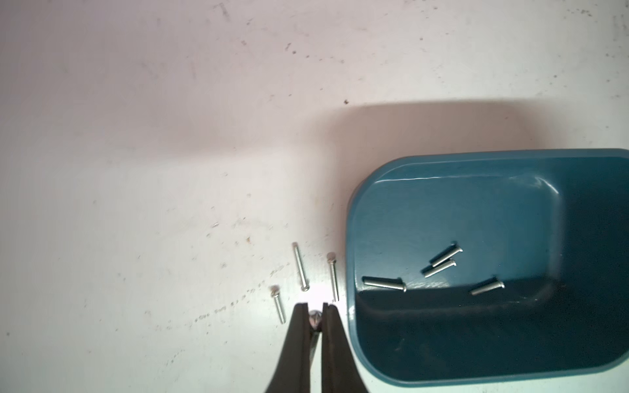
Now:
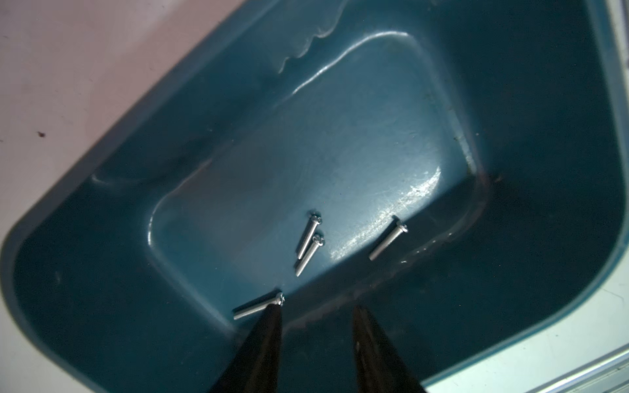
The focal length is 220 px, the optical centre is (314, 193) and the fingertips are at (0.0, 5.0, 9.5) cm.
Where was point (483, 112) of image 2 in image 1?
[572, 244]
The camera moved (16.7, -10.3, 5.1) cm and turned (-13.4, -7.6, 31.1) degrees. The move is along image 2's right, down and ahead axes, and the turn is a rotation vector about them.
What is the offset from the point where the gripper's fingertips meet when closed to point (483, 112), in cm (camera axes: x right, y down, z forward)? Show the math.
In image 1: (572, 244)
Lens distortion: small
With the camera's turn undone = (572, 244) rotated by (13.4, 7.6, -31.1) degrees = (643, 14)
Parallax in x = 643 - 483 = 160 px
Pixels from centre = 643 - 314 = 329 px
Depth = (focal length * move right - pixels from centre * move ahead) / parallax = (220 * 16.7 - 329 * 5.1) / 160 = (3674 - 1677.9) / 160 = 1996.1 / 160 = 12.5 cm
Right of the camera ≈ 9.6 cm
Down from the camera ≈ -4.3 cm
From the fingertips = (right, down, depth) - fingertips = (9.6, -4.3, 12.5) - (0.0, 5.0, 9.5) = (9.6, -9.3, 3.0) cm
Between the fingers? no
